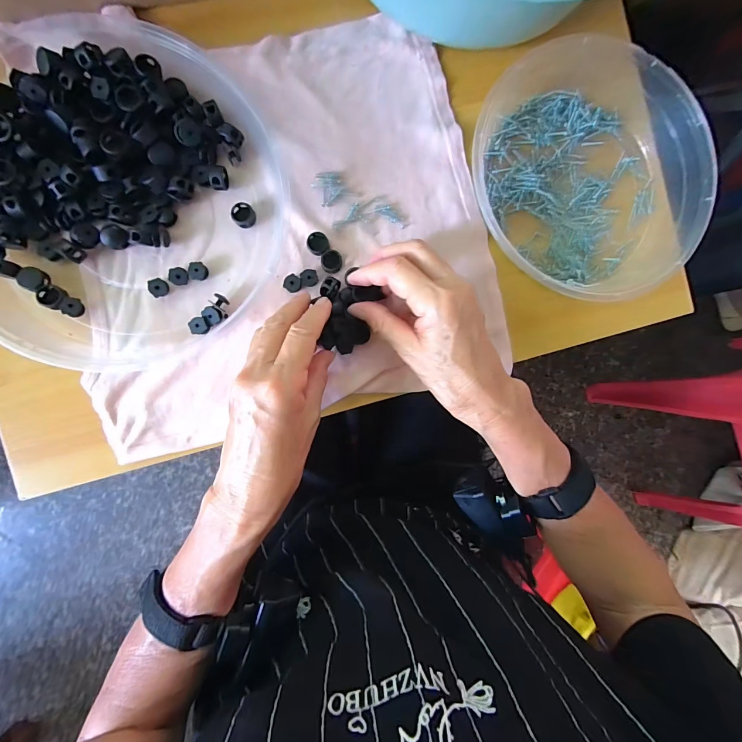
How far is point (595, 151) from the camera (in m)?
0.286
